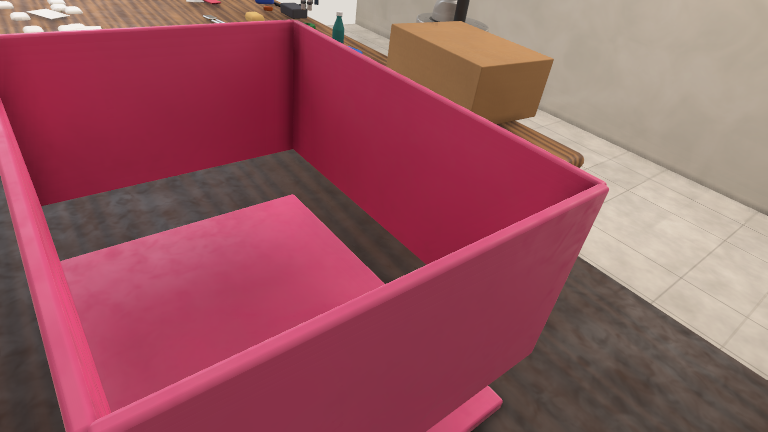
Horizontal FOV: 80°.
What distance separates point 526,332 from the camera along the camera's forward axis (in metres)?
0.518

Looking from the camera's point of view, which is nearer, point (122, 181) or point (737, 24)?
point (122, 181)

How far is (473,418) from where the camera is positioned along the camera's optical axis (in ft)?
2.043

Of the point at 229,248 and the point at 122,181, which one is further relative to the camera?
the point at 229,248

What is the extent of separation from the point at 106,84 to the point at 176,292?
328mm

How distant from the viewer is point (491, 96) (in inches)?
60.81

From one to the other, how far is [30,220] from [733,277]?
2.898 metres

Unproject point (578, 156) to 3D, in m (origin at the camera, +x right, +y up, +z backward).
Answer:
(0.643, 0.197, -1.526)

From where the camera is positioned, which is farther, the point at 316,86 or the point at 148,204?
the point at 148,204

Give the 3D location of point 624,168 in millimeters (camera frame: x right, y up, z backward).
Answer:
(1693, 334, -3248)

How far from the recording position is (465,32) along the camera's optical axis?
1.785 meters

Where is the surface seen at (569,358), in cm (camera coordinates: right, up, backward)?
(30.0, -23.1, -74.7)

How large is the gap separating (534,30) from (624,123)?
3.519ft

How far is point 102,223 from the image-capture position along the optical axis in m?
0.876

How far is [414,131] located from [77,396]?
49.8 cm

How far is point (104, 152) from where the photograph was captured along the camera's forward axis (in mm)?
715

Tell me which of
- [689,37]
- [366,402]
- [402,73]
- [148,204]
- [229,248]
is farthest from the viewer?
[689,37]

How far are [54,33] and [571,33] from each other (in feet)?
12.229

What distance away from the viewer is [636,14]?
10.487 feet

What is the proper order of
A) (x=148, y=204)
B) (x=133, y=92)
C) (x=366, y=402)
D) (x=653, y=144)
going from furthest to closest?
(x=653, y=144)
(x=148, y=204)
(x=133, y=92)
(x=366, y=402)

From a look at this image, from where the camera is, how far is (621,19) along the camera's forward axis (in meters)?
3.280

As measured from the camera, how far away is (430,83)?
166.0 centimetres

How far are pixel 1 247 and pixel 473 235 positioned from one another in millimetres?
799
